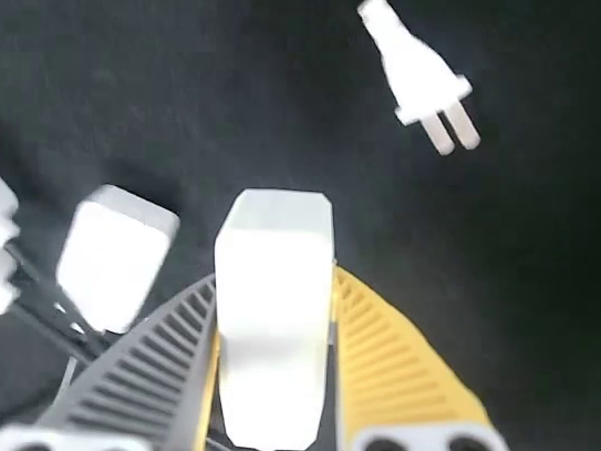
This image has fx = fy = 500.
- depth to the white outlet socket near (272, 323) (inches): 4.4
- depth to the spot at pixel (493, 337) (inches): 8.4
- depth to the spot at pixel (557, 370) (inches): 8.7
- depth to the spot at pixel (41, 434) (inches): 2.9
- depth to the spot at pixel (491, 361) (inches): 8.6
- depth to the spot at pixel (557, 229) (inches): 7.6
